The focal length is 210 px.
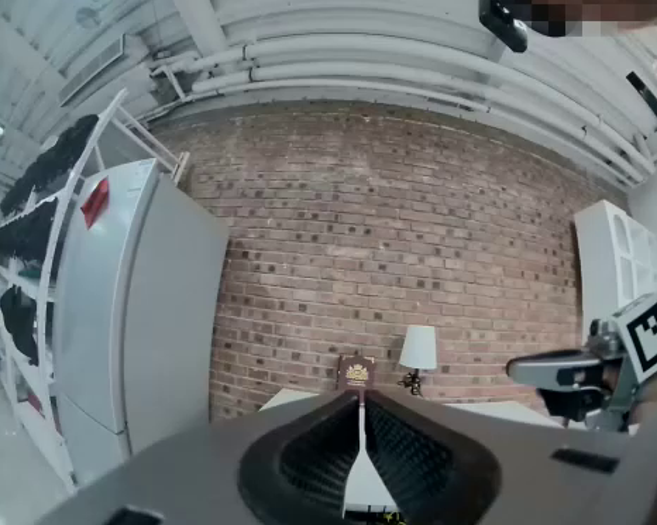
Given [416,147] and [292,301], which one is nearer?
[292,301]

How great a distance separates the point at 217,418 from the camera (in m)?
0.921

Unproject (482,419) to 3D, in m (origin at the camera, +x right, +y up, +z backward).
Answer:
(0.055, -0.057, -0.053)

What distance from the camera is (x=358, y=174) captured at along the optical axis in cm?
113.3

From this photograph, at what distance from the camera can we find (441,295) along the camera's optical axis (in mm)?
929

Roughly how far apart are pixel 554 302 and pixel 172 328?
74.87 inches

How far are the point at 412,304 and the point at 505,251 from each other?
0.624 meters

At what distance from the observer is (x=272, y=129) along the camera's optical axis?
50.99 inches

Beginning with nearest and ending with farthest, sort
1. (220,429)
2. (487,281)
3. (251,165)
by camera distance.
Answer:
(220,429), (487,281), (251,165)

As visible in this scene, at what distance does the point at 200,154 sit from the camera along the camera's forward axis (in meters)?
1.333

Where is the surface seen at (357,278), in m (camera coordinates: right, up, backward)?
(0.137, -0.077, -1.002)

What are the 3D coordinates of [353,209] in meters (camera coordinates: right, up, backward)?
(0.124, 0.276, -1.087)

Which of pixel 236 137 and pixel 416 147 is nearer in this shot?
pixel 416 147

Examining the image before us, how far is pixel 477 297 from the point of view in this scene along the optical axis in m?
0.899

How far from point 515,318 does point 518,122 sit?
4.395ft

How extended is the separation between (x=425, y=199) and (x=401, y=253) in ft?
1.116

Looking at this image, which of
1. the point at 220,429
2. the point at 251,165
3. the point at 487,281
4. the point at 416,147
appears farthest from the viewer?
the point at 251,165

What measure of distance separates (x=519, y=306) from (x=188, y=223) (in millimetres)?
1608

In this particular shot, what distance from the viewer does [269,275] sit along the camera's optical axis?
1.061m

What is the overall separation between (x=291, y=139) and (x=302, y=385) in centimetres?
140.1

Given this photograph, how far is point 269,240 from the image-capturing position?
1.105 meters

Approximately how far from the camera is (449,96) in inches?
41.42

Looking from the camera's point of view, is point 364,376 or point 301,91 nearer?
point 364,376
